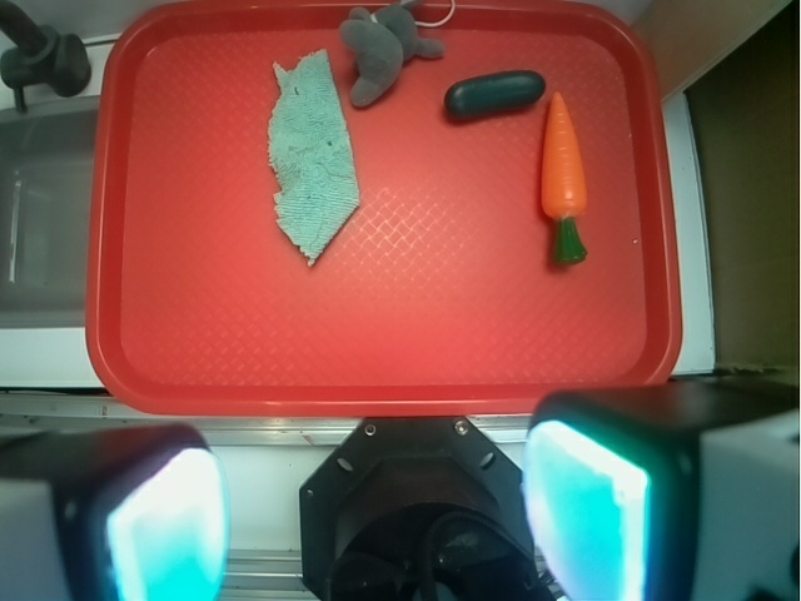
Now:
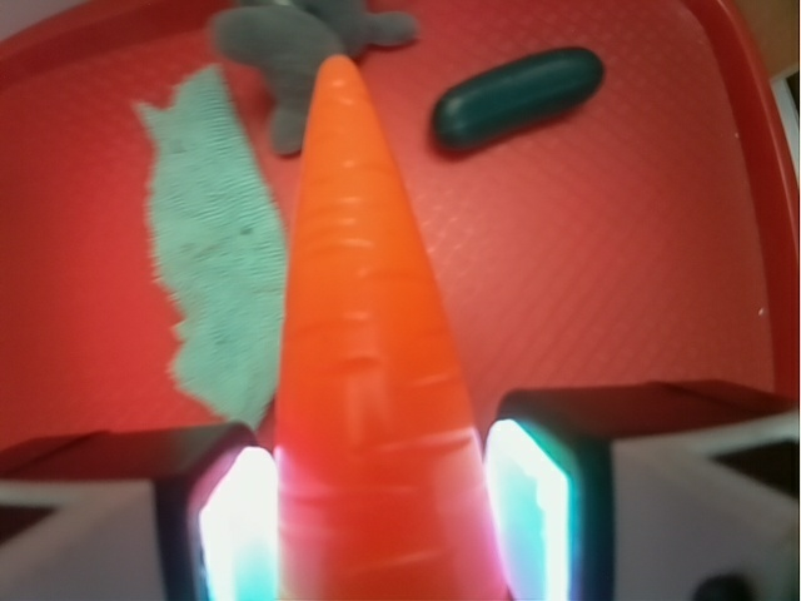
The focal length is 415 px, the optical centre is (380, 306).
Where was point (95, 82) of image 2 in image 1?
[245, 46]
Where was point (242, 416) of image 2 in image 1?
[311, 246]
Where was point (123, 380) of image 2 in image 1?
[233, 224]
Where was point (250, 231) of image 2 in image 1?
[333, 143]
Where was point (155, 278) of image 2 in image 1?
[270, 162]
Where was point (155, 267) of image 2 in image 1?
[271, 156]
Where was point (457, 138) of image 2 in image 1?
[458, 112]
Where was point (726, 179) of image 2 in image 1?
[619, 161]
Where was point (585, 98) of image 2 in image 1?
[533, 99]
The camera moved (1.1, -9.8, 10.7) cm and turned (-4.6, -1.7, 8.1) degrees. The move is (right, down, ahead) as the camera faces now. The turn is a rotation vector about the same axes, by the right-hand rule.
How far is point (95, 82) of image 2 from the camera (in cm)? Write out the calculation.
In image 1: (245, 46)
Lens distortion: too large to triangulate
Depth by eye: about 17.6 cm
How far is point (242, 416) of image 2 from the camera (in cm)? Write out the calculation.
In image 1: (311, 246)
Lens distortion: small
Without the rotation = (311, 246) rotated by (4.6, 1.7, -8.1) degrees = (312, 222)
Parallax in y = 222 - 416 = -194 px
Pixels from centre = 222 - 306 = -84 px
Depth = (focal length * move down - pixels from centre * move ahead) / parallax = (415 * (-9.8) - (-84) * 10.7) / (-194) = (-4067 - (-898.8)) / (-194) = -3168.2 / (-194) = 16.3 cm
